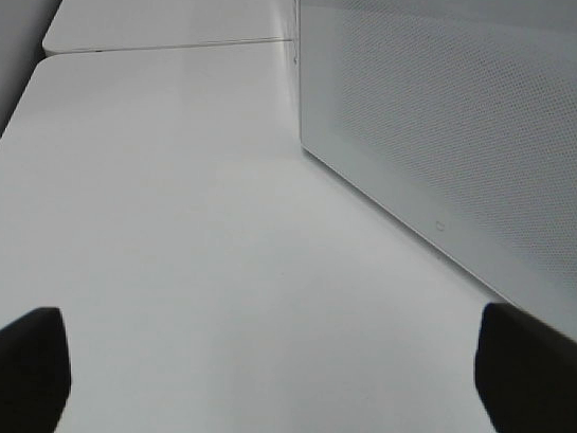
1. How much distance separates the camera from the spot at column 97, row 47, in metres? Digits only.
0.666
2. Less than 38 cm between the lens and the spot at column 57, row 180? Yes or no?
no
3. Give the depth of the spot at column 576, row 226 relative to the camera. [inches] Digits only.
12.2
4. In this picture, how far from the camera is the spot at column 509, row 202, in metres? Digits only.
0.341
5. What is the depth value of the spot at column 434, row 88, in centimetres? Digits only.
34.1
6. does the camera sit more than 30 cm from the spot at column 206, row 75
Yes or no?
yes
